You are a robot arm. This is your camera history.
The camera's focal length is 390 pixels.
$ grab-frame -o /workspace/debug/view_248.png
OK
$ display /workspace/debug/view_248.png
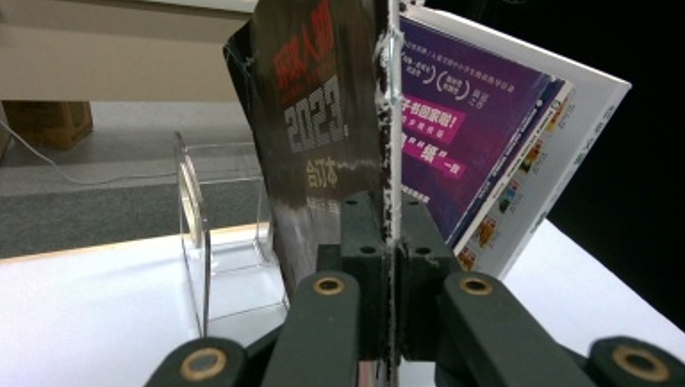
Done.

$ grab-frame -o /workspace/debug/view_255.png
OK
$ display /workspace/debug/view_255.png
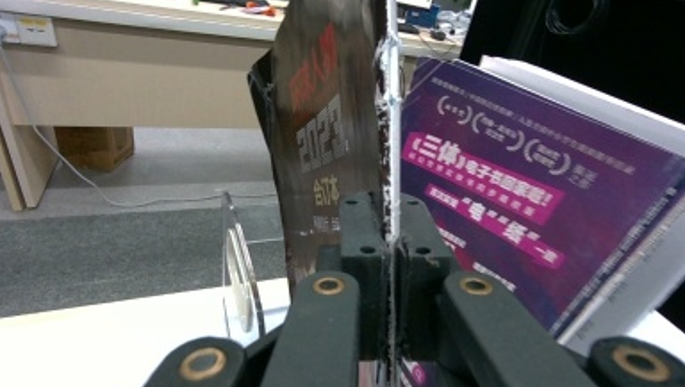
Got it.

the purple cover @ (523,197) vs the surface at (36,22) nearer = The purple cover @ (523,197)
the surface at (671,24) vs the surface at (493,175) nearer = The surface at (493,175)
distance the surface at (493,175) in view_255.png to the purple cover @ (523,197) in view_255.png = 2.6cm
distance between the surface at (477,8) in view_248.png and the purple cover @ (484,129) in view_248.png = 130.0cm
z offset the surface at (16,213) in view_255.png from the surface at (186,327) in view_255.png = 101.4cm
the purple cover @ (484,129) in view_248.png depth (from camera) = 25.0cm
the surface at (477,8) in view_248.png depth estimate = 133.8cm
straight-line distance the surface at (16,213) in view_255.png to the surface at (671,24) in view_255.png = 210.5cm
